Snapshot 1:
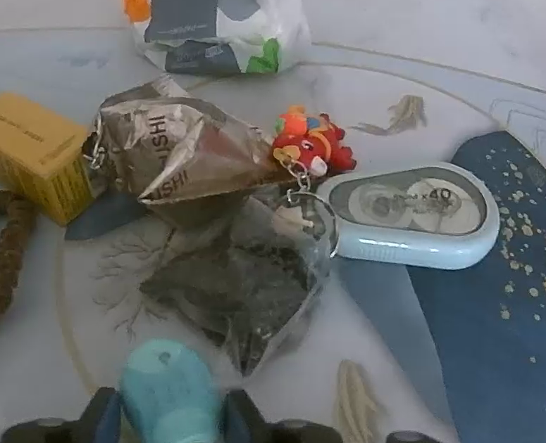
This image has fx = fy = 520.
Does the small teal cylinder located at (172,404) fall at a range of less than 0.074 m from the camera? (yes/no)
no
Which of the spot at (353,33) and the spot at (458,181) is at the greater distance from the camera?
the spot at (353,33)
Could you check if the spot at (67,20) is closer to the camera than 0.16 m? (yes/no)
no
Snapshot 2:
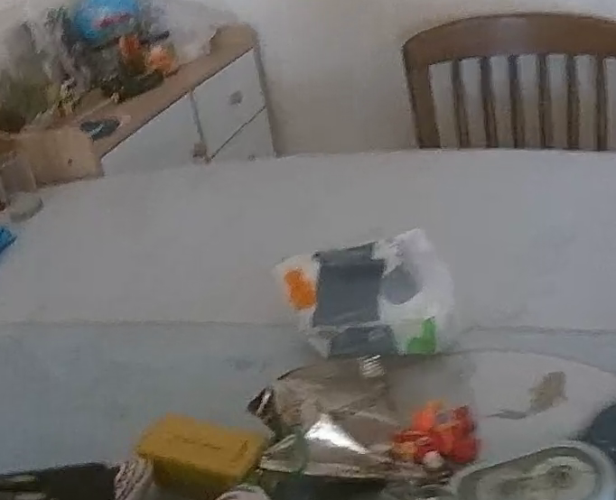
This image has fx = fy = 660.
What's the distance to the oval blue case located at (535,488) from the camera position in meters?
0.282 m
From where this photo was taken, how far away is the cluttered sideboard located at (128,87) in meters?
1.120 m
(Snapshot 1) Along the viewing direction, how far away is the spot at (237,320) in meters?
0.171 m
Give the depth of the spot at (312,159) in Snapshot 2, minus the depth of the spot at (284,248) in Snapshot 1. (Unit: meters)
0.541 m
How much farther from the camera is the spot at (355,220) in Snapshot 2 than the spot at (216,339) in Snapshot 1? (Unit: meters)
0.403 m
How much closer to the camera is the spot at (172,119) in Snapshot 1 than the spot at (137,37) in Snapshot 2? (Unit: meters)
1.060 m
